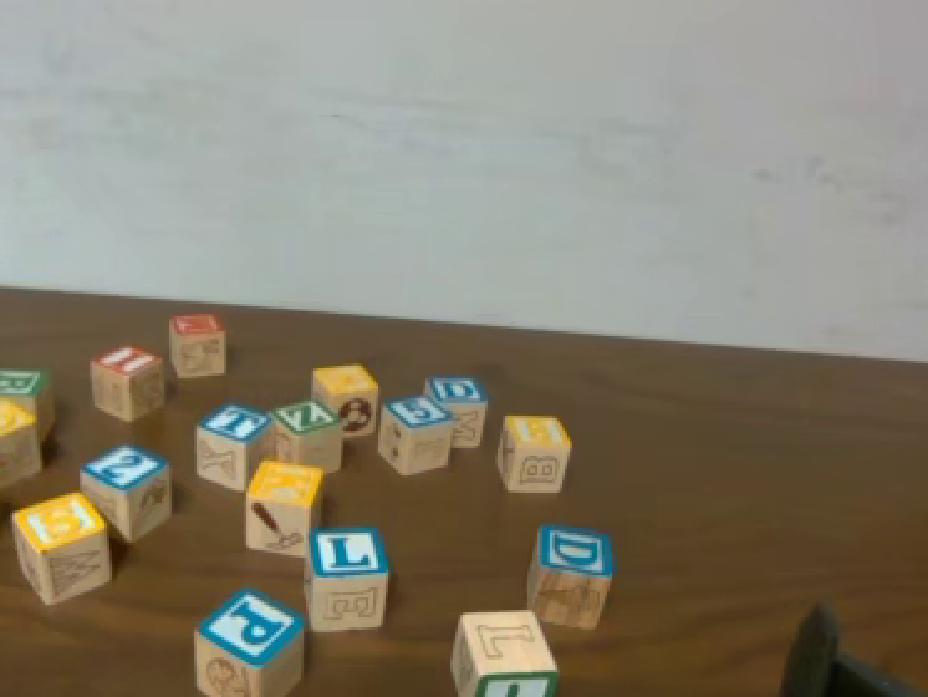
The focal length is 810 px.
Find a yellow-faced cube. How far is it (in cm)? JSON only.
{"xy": [60, 528], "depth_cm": 33.0}
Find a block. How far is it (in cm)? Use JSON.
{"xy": [255, 631], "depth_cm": 28.6}
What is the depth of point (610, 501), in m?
0.436
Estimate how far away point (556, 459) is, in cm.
42.7
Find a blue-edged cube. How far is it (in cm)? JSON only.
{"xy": [347, 563], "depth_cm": 32.3}
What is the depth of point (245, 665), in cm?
27.6
